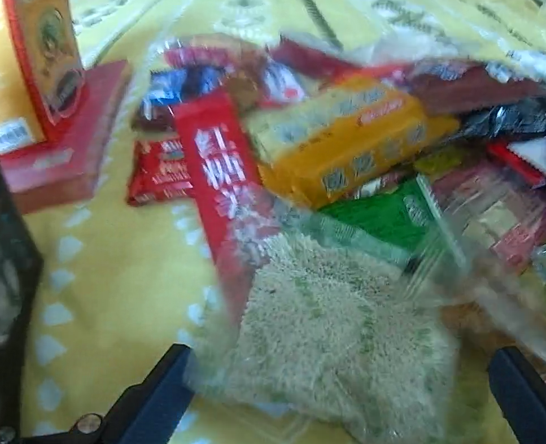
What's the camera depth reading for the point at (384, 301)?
around 4.5 inches
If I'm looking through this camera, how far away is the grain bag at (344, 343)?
around 4.2 inches
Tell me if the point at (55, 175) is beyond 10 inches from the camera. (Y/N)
N
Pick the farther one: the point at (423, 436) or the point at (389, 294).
the point at (389, 294)
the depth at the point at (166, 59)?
around 9.3 inches
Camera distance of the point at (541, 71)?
around 7.3 inches
